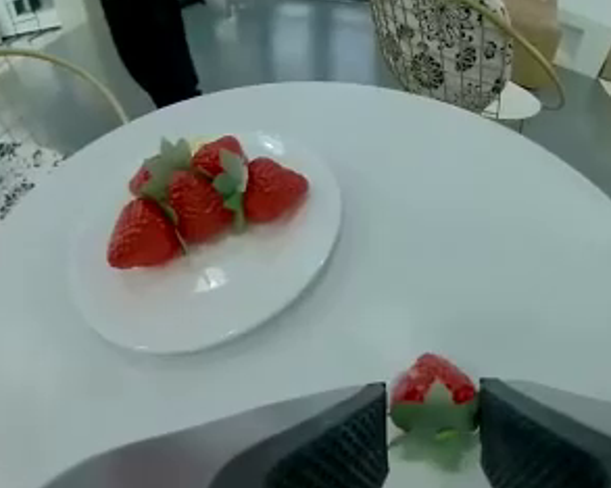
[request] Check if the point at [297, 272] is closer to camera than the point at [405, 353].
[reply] no
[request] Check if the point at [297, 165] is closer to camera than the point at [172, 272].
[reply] no
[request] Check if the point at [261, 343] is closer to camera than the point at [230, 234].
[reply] yes
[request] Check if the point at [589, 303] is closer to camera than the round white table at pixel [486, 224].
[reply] yes
